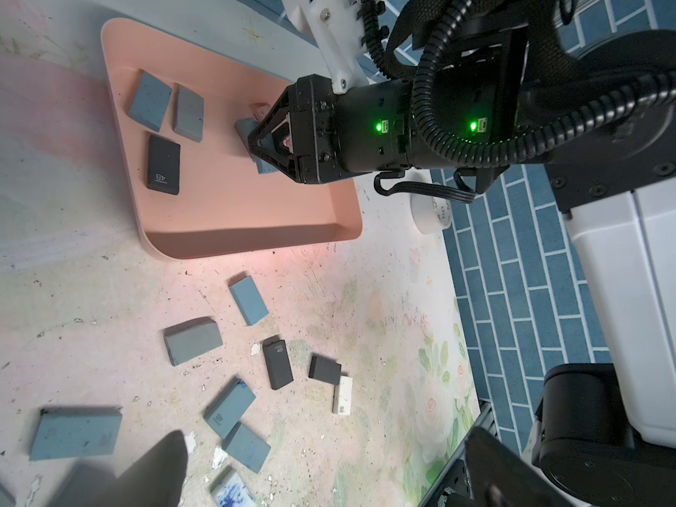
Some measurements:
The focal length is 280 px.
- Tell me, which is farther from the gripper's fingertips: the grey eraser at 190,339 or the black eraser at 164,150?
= black eraser
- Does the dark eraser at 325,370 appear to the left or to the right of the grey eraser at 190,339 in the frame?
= right
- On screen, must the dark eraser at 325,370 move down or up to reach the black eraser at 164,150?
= up
